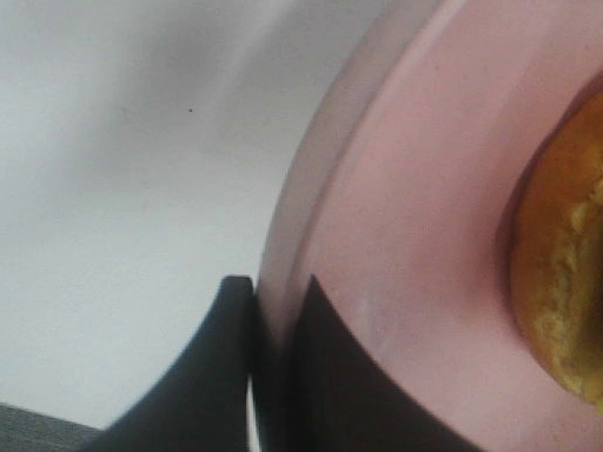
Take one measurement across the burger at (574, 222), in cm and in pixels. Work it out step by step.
Real size ≈ 6.5 cm
Edge pixels: (574, 112), (574, 393)
Apparent size = 393 - 112 = 281 px
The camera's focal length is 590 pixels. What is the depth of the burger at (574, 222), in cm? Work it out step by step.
Depth = focal length · real size / apparent size = 590 · 6.5 / 281 = 13.6 cm
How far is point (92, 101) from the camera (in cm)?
19.6
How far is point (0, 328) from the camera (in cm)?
20.3
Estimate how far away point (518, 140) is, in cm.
13.4
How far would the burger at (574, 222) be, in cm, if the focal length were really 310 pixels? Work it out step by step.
Depth = focal length · real size / apparent size = 310 · 6.5 / 281 = 7.2 cm
